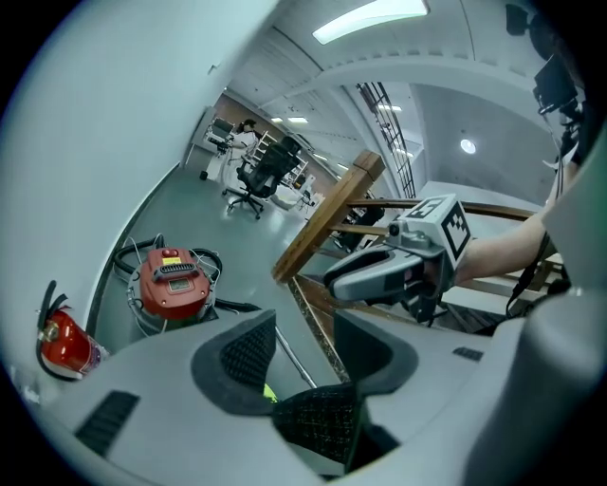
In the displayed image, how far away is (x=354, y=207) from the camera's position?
96.5 centimetres

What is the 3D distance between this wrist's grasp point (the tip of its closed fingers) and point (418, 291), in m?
0.123

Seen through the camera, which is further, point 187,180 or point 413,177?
point 413,177

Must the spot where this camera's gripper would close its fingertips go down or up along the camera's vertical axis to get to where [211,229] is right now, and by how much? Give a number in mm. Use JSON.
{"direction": "up", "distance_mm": 183}

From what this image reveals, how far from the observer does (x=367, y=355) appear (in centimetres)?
6.2

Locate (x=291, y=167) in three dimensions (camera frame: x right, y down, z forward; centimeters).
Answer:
(-15.3, -98.8, 175.8)

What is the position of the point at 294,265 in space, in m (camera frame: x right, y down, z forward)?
(-0.073, 0.190, 1.182)

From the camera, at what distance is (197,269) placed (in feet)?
1.375

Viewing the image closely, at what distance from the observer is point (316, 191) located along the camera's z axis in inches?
236.33

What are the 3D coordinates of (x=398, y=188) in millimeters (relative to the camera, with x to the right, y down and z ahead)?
(3363, -1909, 4336)

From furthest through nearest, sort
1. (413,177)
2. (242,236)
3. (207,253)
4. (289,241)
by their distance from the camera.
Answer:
(413,177) > (289,241) > (242,236) > (207,253)

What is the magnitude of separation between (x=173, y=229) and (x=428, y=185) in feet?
10.440

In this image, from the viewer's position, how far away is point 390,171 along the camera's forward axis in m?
3.591

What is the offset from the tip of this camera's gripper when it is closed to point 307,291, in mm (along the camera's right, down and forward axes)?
(30, 367, 1071)

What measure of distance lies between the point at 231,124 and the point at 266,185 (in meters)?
3.757

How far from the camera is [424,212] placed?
6.24 inches

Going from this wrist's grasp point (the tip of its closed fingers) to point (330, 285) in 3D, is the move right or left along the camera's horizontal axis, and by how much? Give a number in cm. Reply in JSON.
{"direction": "right", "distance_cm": 2.1}

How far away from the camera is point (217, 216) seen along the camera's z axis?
4.796 feet

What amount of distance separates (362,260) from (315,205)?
5676mm

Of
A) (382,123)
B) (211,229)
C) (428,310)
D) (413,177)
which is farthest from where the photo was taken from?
(413,177)

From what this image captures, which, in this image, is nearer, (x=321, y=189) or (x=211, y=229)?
(x=211, y=229)

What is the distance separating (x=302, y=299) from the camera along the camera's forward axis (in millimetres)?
1193

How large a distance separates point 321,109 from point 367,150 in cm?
340.6

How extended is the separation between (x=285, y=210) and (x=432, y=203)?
3.405m

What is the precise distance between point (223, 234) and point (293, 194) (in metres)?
3.381

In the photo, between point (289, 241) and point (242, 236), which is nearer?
point (242, 236)

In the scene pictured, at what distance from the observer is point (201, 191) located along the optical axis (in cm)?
162.7
